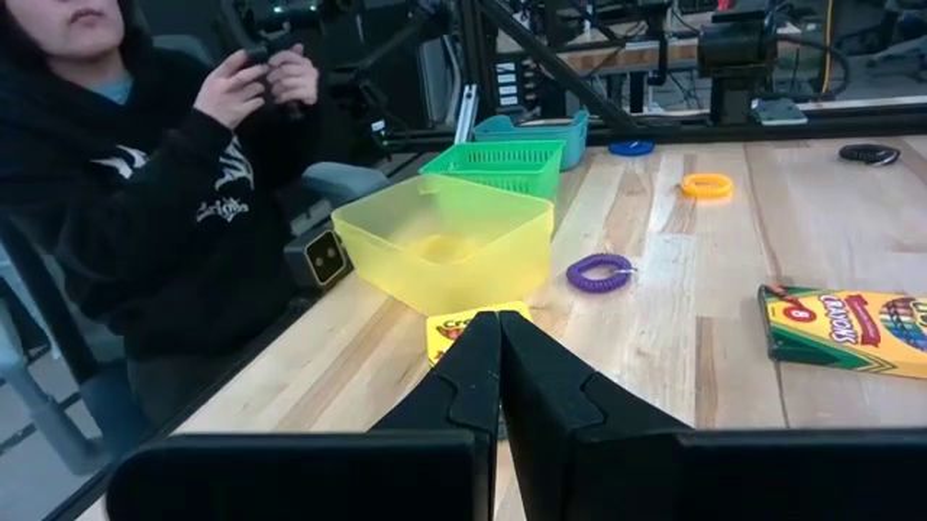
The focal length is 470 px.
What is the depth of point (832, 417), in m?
0.248
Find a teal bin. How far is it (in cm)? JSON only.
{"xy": [497, 129], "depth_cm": 72.2}
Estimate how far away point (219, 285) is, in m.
0.633
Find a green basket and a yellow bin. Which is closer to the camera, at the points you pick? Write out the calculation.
Green basket: pixel (503, 157), depth ≈ 61.1 cm
Yellow bin: pixel (445, 236), depth ≈ 51.0 cm
Comparison: 51.0 < 61.1
Closer: yellow bin
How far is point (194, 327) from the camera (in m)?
0.619
